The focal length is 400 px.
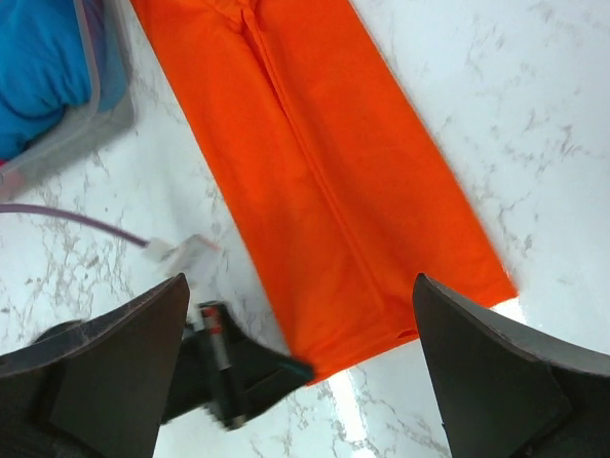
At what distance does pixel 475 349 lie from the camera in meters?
0.095

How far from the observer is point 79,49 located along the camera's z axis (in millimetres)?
460

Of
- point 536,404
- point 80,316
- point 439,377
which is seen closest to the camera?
point 536,404

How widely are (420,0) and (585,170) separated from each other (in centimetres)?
21.5

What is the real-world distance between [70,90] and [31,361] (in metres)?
0.516

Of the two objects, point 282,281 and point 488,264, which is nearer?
point 488,264

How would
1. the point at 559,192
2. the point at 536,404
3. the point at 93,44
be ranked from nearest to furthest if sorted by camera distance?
the point at 536,404 < the point at 559,192 < the point at 93,44

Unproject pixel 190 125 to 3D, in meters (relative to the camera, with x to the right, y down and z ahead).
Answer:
(-0.131, -0.118, 0.457)

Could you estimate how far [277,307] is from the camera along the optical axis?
40.7cm

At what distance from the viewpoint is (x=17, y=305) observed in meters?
0.566

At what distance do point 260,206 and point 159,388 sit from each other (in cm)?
30.7

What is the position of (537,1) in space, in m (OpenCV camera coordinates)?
(0.200, -0.195, 0.342)

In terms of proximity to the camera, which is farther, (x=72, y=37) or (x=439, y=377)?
(x=72, y=37)

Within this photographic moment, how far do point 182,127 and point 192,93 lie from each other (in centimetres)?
4.3

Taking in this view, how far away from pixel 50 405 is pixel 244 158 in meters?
0.372

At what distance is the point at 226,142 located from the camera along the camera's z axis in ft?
1.420

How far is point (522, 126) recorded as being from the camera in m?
0.340

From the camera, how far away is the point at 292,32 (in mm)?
417

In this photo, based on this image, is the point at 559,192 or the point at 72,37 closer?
the point at 559,192

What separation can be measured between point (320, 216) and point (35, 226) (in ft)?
1.416

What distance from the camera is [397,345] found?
0.365 meters

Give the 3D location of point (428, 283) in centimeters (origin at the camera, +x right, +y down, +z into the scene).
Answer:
(4.1, 1.8, 13.3)

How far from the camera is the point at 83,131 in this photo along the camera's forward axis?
0.533 metres
